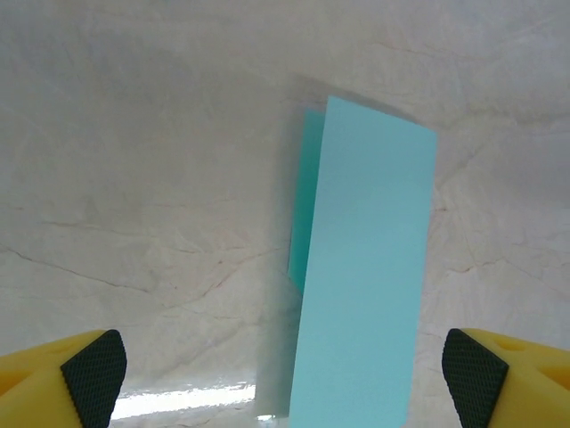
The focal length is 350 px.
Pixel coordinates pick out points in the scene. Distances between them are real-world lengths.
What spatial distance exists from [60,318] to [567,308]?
16.31 inches

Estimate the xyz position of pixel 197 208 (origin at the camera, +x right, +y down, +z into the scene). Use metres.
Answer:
(-0.043, -0.004, 0.181)

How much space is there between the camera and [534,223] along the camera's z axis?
30.7 cm

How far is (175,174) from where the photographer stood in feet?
0.579

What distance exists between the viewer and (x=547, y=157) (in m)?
0.314

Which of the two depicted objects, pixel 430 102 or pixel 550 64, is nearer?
pixel 430 102

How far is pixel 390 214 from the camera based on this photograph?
0.222m

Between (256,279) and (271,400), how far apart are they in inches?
2.82

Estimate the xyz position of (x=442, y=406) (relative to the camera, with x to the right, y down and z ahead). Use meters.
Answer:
(0.122, 0.143, 0.260)

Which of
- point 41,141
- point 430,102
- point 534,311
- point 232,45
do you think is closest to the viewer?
point 41,141

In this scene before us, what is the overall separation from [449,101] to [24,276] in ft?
0.933

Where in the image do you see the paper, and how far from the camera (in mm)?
[365,267], 213 mm

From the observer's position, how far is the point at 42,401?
0.064 m

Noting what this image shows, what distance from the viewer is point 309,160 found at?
209 mm

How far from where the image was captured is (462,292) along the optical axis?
268mm

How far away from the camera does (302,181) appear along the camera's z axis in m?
0.207

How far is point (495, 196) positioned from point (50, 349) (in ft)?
1.017

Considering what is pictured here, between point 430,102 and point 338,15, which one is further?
point 430,102
